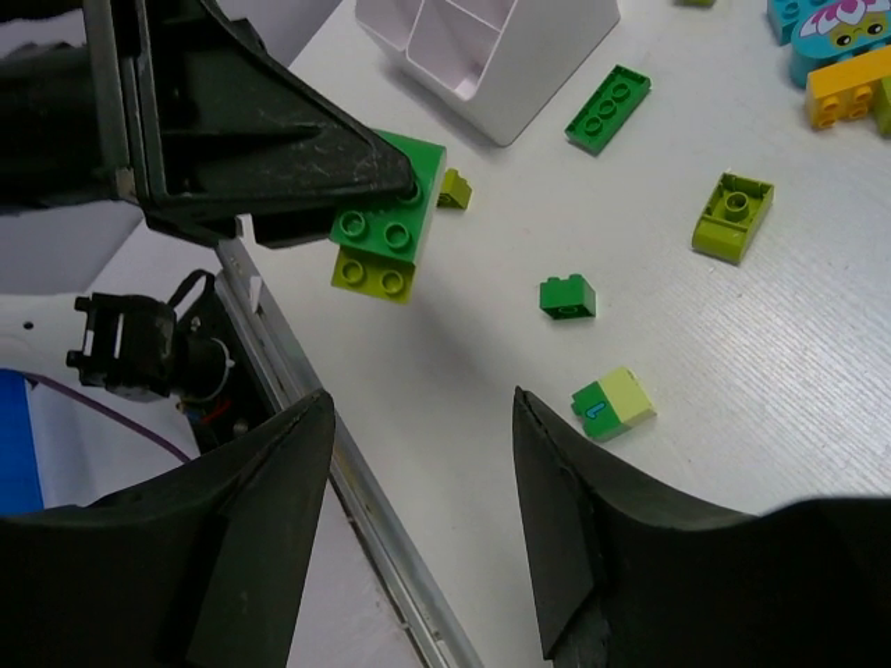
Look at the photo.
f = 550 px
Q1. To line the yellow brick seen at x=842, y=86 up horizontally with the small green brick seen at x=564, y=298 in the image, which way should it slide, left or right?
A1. Left.

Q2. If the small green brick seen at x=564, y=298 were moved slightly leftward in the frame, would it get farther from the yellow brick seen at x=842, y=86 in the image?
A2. Yes.

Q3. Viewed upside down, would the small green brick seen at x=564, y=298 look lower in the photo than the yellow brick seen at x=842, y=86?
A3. No.

